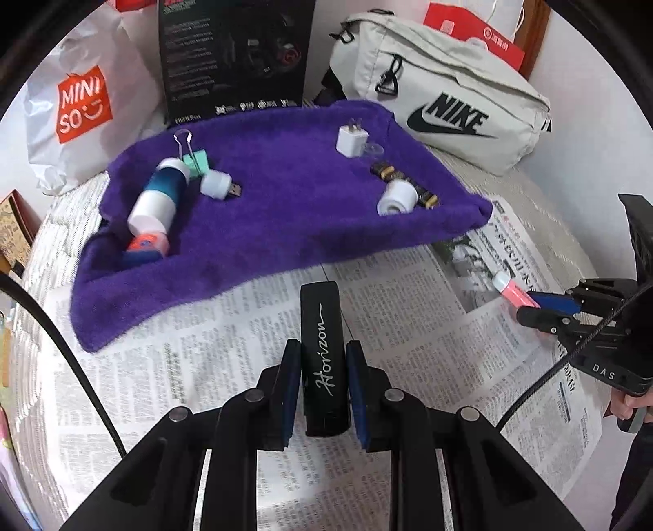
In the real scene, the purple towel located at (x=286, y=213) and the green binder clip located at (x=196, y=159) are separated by 11.9 centimeters, point to point.
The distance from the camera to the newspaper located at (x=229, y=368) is 14.0 centimeters.
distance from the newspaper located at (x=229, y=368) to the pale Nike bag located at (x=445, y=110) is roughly 39.1 centimeters
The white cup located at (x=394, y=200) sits 18.9 centimeters from the camera.
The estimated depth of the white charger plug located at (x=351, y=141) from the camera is 24.3 centimeters.
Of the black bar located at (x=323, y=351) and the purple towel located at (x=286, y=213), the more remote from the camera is the purple towel.
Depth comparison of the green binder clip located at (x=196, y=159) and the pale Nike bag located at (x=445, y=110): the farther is the pale Nike bag.
